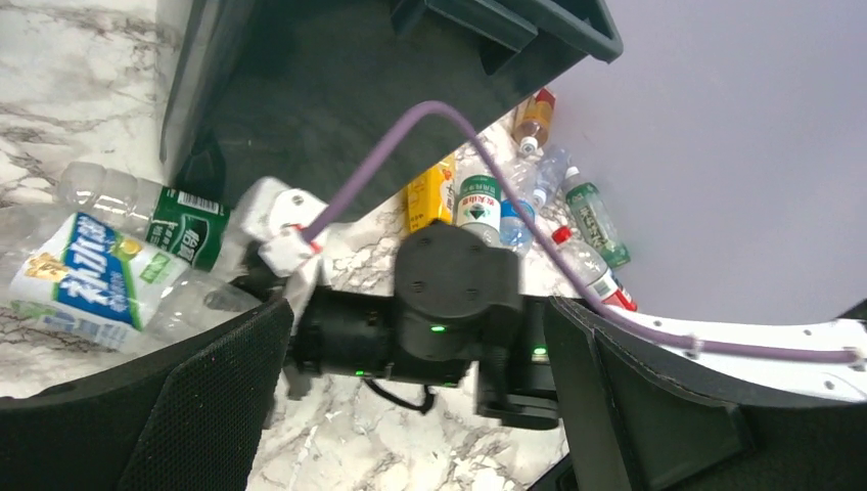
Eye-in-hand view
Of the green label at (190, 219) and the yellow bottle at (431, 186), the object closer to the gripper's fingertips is the green label.
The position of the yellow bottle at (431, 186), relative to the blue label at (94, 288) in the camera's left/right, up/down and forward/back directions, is 19.6 cm right, 10.6 cm up and 31.4 cm forward.
